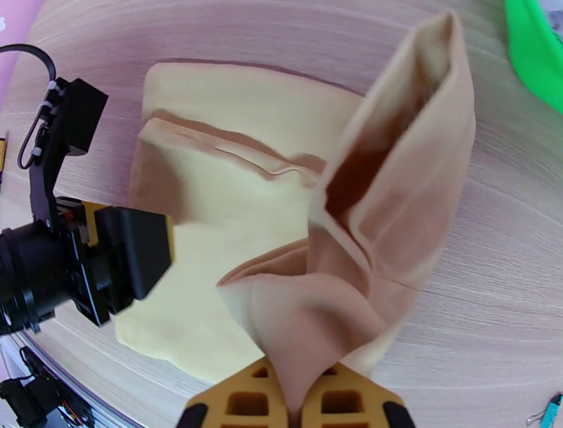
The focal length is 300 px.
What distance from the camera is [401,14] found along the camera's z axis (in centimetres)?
19.0

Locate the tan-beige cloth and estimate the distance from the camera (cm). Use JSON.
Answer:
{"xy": [233, 210], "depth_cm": 22.7}

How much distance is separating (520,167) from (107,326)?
1.432 feet

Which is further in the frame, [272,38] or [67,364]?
[67,364]

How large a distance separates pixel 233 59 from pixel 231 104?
0.042 metres

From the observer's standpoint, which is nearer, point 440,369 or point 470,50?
point 470,50

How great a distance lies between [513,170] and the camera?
0.189 metres

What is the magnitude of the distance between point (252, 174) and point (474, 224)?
178mm

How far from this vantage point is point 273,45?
209 millimetres

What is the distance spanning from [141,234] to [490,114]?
0.273 m

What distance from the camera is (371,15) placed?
0.194m

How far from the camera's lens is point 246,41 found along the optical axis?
0.212 m

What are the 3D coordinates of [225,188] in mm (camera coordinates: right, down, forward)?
(-52, -26, 226)

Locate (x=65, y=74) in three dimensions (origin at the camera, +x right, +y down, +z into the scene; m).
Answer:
(-0.289, -0.188, 0.247)

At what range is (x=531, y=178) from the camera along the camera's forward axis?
0.186 meters

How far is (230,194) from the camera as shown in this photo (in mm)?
226

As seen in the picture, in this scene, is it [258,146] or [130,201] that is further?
[130,201]

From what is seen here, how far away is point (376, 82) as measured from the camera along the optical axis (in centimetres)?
20.0
